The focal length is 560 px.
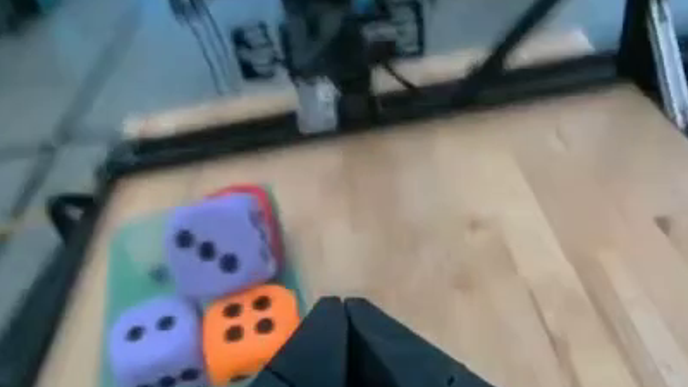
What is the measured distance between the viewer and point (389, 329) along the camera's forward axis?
0.09 metres

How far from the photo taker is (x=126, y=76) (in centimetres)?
314.4

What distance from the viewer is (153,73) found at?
3.12 meters

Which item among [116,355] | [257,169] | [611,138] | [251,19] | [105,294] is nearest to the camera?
[116,355]

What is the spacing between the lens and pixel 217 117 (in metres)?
0.85

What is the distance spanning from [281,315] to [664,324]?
0.32 meters

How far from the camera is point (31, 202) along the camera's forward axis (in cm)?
229.4

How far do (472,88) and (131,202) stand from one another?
1.585ft

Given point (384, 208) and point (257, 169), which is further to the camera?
point (257, 169)

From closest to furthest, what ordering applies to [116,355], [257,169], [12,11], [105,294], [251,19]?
1. [116,355]
2. [251,19]
3. [105,294]
4. [257,169]
5. [12,11]

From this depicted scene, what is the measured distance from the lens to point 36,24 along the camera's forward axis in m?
4.21

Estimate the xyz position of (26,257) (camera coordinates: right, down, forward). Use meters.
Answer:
(-1.212, 0.241, 2.008)

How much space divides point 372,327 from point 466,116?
2.313 feet

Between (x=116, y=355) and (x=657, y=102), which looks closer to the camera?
(x=116, y=355)

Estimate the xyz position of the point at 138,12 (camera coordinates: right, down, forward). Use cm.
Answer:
(-149.2, -131.0, 396.4)

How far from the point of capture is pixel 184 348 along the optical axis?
16.77 inches

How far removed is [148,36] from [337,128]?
125.44 inches

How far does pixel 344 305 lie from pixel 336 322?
0.01 metres

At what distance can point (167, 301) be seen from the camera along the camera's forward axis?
0.46 meters

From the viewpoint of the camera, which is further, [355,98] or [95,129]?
[95,129]

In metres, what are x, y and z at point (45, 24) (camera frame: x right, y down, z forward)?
(-2.313, -1.311, 4.156)

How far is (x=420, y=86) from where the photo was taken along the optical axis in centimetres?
80.8

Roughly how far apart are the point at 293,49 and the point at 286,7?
0.07 m
